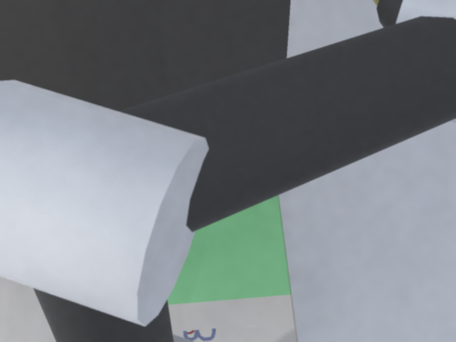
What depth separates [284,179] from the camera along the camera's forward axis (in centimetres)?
56.6

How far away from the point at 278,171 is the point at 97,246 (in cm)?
13.5

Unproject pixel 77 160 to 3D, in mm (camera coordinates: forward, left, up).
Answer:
(468, 71, 5)

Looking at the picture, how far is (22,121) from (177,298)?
555mm

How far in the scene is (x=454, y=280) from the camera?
1.76 meters

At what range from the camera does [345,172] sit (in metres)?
1.87

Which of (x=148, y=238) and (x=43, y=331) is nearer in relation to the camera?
(x=148, y=238)

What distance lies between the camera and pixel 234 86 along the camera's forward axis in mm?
557

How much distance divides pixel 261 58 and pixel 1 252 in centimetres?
53.7

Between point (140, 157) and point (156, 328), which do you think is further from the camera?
point (156, 328)

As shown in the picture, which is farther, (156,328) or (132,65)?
(132,65)

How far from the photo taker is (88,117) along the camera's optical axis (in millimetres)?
488

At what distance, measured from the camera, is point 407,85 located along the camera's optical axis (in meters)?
0.62

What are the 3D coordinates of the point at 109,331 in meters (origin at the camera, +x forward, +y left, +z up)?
(0.570, 0.068, -0.092)

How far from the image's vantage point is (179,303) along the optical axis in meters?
1.01

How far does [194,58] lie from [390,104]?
385 millimetres

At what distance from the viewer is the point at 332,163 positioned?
594 mm

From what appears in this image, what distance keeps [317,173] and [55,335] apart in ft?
0.62

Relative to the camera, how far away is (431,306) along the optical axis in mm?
1735

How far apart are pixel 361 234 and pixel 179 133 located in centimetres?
134.3

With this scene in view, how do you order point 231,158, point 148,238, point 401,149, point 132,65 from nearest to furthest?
point 148,238 < point 231,158 < point 132,65 < point 401,149

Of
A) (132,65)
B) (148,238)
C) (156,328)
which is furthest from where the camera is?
(132,65)

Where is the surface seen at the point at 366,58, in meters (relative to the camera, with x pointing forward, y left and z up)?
(0.613, -0.085, 0.069)
